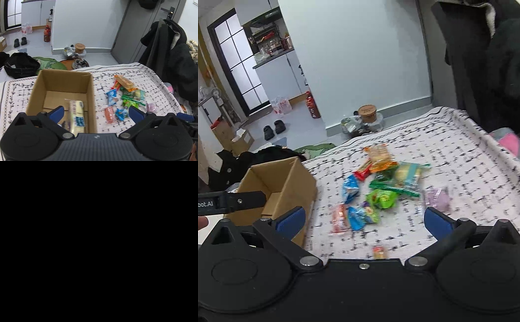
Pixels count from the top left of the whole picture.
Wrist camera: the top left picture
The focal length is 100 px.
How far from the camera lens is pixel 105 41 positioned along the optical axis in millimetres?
1445

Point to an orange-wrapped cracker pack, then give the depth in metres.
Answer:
(125, 82), 0.362 metres

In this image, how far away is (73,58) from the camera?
3.946ft

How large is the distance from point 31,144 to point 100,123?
26.4 cm

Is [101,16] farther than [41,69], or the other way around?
[101,16]

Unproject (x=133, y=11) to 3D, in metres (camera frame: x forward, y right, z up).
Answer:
(1.008, 0.468, 0.923)

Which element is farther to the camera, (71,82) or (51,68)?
(51,68)

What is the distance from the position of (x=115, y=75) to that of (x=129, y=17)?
1152mm

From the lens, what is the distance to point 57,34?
1.09 m

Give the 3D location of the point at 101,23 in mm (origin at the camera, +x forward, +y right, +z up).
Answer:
(1195, 40, 782)

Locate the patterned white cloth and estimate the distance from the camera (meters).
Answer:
(144, 77), 0.486 meters

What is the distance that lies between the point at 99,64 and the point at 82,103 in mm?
1081

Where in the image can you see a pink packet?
(109, 114)

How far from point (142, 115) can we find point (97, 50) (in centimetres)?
149.6

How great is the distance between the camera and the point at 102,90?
37.4cm

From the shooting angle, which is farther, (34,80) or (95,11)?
(95,11)

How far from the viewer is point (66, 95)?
316 millimetres

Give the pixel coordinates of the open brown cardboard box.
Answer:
(90, 87)

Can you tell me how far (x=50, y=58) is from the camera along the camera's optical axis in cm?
114.7

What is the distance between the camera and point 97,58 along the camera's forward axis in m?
1.42

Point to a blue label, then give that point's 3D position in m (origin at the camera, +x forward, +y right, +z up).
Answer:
(80,122), at (0.234, -0.047, -0.107)

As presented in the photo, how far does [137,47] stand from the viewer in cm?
110.6

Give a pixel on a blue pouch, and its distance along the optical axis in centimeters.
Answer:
[111,97], 33.0 centimeters
